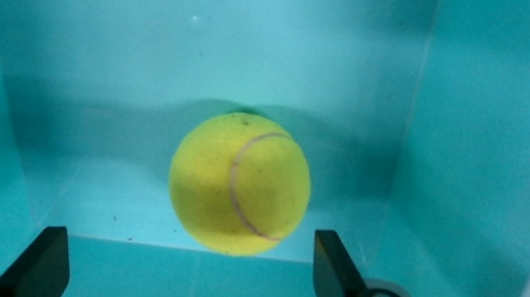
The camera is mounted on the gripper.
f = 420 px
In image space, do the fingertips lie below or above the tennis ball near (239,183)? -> below
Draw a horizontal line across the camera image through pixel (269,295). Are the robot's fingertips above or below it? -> above
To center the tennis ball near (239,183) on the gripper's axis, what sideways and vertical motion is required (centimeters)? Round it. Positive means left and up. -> -2, 2
